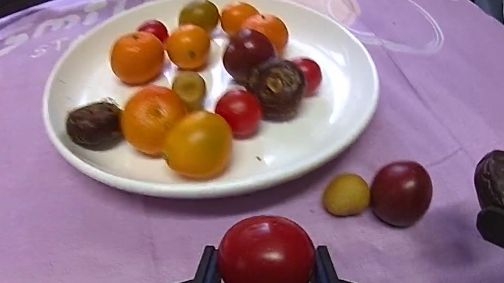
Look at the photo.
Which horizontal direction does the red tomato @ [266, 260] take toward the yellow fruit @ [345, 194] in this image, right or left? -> right
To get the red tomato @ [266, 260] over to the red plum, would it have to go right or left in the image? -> right
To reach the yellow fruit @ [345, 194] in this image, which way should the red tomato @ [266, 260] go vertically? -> up
